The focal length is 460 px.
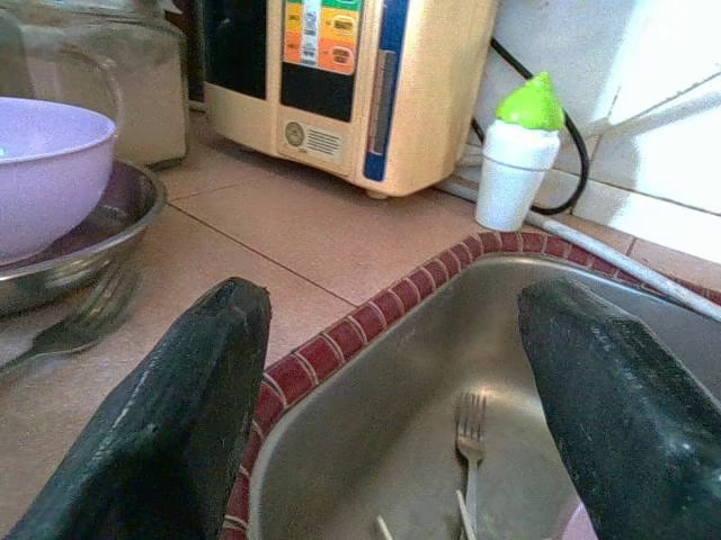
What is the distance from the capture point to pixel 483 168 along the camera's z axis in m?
0.352

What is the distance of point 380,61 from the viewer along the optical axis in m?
0.304

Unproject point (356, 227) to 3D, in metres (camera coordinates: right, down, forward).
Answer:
(-0.003, -0.026, 0.333)

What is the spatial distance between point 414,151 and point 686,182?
0.750ft

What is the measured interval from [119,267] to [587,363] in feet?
0.753

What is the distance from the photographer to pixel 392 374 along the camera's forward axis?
0.273 metres

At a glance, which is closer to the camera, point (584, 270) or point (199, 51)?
point (584, 270)

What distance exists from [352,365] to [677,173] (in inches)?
12.65

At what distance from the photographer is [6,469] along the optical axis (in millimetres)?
142

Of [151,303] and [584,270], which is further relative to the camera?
[584,270]

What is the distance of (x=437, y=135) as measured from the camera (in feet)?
1.125

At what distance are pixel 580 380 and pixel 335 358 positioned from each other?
15.2 cm

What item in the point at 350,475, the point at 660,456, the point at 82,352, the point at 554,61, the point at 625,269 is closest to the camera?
the point at 660,456

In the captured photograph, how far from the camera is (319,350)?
214 mm

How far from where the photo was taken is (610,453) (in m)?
0.068

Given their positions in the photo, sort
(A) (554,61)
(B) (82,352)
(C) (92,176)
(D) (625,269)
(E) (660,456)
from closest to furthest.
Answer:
(E) (660,456)
(B) (82,352)
(C) (92,176)
(D) (625,269)
(A) (554,61)

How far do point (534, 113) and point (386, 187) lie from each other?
11.6cm

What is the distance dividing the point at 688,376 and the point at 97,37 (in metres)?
0.362

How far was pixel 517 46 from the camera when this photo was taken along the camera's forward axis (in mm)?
400

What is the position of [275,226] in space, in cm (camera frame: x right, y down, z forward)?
(-5.9, -2.6, 31.7)

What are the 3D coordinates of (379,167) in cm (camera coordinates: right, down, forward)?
(1.4, -7.1, 33.3)

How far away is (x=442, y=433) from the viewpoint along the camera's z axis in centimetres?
35.8

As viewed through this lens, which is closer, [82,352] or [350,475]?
[82,352]
